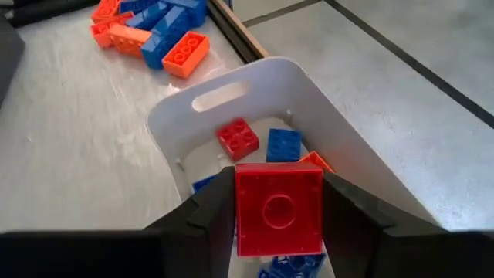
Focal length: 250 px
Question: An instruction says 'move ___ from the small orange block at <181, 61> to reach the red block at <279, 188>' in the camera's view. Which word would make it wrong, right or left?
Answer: Left

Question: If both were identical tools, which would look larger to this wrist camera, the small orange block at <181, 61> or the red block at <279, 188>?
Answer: The red block

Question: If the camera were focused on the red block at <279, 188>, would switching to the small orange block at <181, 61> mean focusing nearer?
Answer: No

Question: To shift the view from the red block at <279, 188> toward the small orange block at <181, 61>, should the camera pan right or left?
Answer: Left

